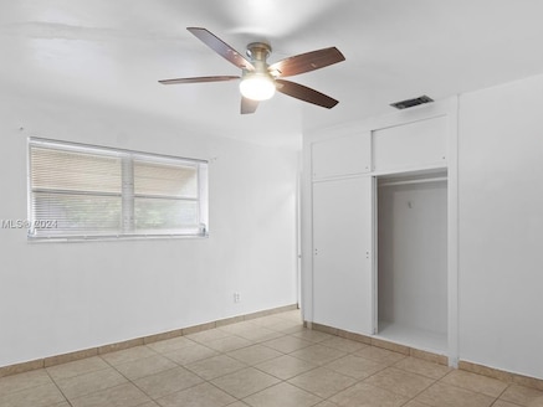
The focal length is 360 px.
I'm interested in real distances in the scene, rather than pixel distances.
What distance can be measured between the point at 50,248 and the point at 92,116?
148 cm

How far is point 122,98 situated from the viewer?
12.4 ft

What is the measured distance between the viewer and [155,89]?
354cm

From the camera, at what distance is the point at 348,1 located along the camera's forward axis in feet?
6.85

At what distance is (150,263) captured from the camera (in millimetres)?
4507

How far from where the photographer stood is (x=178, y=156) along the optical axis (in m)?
4.84

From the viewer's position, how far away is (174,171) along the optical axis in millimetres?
4896

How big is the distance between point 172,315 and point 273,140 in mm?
2825

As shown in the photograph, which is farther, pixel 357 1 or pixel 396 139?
pixel 396 139

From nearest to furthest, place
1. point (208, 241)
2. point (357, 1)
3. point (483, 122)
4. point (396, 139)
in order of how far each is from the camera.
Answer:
1. point (357, 1)
2. point (483, 122)
3. point (396, 139)
4. point (208, 241)

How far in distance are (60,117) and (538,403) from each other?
199 inches

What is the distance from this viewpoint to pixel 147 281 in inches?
176

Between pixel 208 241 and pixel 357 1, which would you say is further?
pixel 208 241

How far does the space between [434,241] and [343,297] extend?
130cm

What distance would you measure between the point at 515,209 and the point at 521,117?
2.59ft

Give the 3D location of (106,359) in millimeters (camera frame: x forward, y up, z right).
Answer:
(3907, -1665, -1743)

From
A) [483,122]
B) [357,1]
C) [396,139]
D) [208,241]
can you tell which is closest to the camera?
[357,1]

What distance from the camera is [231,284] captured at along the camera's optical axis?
206 inches

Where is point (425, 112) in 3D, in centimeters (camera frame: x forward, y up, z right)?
(374, 94, 160)

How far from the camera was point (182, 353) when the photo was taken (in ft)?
13.2

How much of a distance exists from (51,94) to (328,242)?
133 inches

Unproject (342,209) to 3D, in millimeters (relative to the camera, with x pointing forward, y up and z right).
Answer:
(4538, -80, 900)

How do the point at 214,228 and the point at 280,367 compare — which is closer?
the point at 280,367
